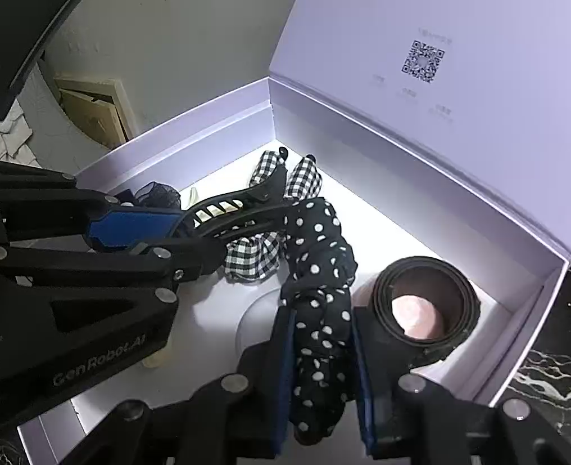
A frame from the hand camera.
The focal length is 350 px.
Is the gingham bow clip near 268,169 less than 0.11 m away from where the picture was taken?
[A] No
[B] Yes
[A] No

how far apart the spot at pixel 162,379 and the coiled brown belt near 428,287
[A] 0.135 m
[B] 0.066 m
[A] 0.135 m

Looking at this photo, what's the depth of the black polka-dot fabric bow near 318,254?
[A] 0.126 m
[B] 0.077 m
[A] 0.126 m

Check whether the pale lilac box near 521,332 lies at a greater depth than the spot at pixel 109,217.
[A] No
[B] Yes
[A] No

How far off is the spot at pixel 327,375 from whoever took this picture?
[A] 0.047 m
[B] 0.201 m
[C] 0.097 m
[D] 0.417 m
[C] 0.097 m

